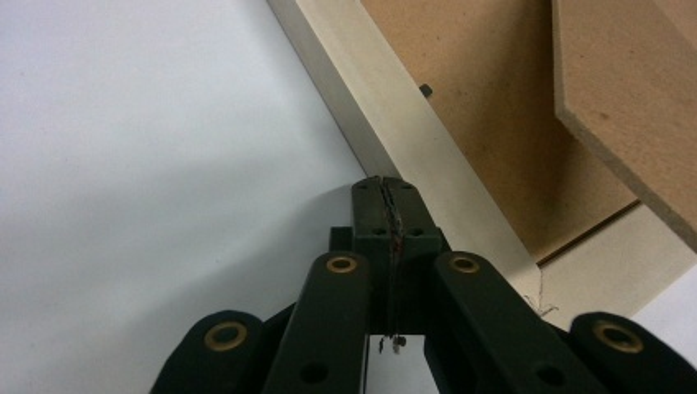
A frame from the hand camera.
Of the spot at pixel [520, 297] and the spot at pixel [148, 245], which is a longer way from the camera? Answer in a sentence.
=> Seen from the camera, of the spot at pixel [520, 297] and the spot at pixel [148, 245] the further one is the spot at pixel [148, 245].
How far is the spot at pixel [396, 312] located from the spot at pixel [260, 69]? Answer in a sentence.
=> distance from the spot at pixel [396, 312] to the spot at pixel [260, 69] is roughly 10.0 cm
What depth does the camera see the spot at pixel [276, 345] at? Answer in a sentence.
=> The distance between the lens and the spot at pixel [276, 345] is 6.7 cm.
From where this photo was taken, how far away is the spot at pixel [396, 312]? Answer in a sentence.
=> In this image, the depth of the spot at pixel [396, 312] is roughly 8.3 cm.
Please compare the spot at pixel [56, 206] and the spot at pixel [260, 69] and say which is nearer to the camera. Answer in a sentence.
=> Of the spot at pixel [56, 206] and the spot at pixel [260, 69], nearest the camera position is the spot at pixel [56, 206].
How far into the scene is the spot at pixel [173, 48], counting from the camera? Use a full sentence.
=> The distance from the camera to the spot at pixel [173, 48] comes out to 12.7 cm.
